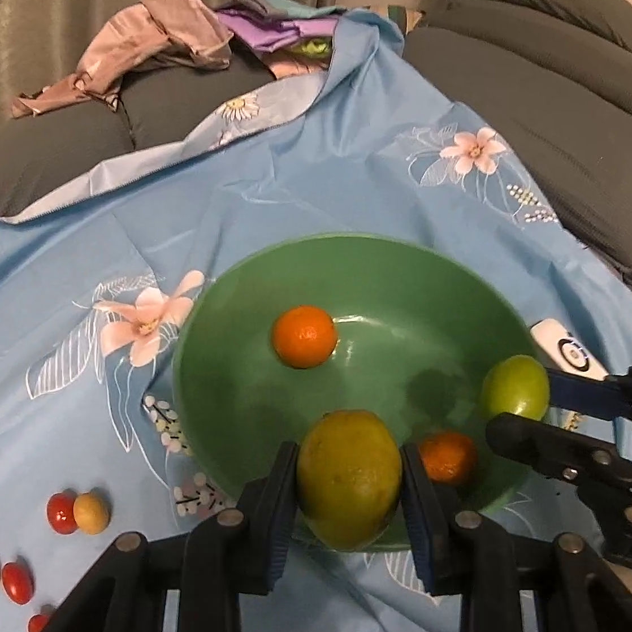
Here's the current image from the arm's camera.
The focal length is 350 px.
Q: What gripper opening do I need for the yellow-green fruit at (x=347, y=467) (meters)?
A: 0.030
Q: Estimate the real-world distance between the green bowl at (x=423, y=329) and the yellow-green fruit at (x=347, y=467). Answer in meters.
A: 0.193
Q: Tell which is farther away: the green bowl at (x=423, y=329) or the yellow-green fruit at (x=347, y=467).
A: green bowl
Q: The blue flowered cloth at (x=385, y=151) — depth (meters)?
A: 0.507
